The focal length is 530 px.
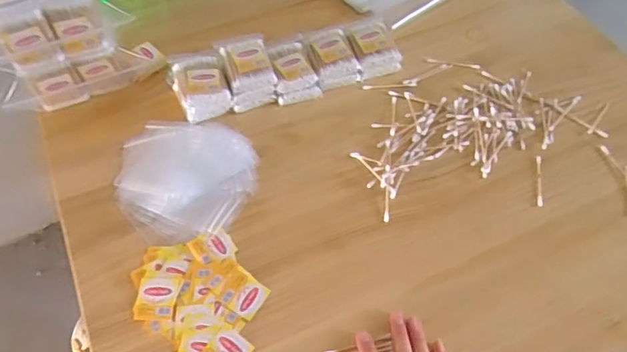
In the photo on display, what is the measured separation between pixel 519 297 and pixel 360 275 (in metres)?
0.166

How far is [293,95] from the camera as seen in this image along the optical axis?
26.96 inches

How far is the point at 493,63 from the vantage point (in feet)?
2.414

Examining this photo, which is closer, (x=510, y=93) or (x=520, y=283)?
(x=520, y=283)

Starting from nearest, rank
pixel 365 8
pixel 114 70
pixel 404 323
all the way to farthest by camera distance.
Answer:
pixel 404 323 → pixel 114 70 → pixel 365 8

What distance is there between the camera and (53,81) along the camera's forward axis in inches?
25.55

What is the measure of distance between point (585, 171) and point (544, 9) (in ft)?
0.942

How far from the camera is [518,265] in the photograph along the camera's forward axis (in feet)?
1.866

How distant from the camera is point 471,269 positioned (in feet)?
1.854

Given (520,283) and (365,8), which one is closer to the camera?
(520,283)

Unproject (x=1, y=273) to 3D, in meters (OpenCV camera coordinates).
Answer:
(-0.651, 0.203, 1.104)

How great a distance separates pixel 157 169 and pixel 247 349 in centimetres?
23.8

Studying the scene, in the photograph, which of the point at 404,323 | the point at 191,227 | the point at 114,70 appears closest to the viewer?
the point at 404,323

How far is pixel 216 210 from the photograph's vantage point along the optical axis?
0.602 m

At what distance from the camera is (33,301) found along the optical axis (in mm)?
1093

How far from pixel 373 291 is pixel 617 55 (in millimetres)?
490

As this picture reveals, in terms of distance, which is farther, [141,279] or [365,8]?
[365,8]

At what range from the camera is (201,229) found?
1.934 ft

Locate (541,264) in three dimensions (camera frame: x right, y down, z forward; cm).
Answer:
(24.4, 9.5, 56.8)

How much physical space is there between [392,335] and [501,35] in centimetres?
47.9

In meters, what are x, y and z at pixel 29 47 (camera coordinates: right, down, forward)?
(-0.323, -0.147, 0.600)

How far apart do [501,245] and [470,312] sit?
89mm

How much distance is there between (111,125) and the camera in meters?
0.679
